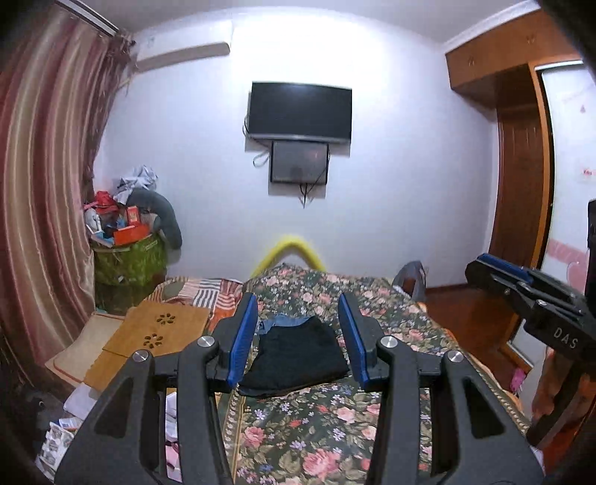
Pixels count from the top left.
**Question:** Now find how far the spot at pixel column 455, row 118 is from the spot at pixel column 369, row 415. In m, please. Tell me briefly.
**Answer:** About 2.40m, straight-line.

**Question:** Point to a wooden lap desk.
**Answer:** column 157, row 332

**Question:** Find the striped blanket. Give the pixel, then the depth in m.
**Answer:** column 201, row 291, 1.05m

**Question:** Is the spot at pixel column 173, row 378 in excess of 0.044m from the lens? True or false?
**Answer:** true

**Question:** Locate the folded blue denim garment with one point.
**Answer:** column 283, row 322

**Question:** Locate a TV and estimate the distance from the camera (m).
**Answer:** column 300, row 112, 1.44m

